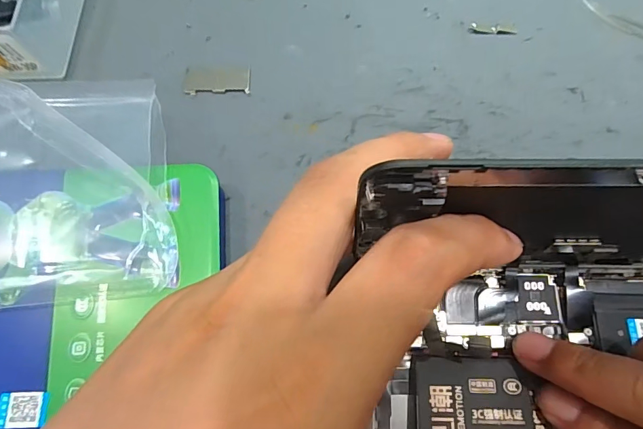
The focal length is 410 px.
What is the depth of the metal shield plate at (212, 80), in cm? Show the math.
Edges: (183, 80), (250, 80)
True size: about 3.0 cm
Size in pixels = 250 - 183 = 67 px
Depth = focal length * true size / size in pixels = 410 * 3.0 / 67 = 18.4 cm
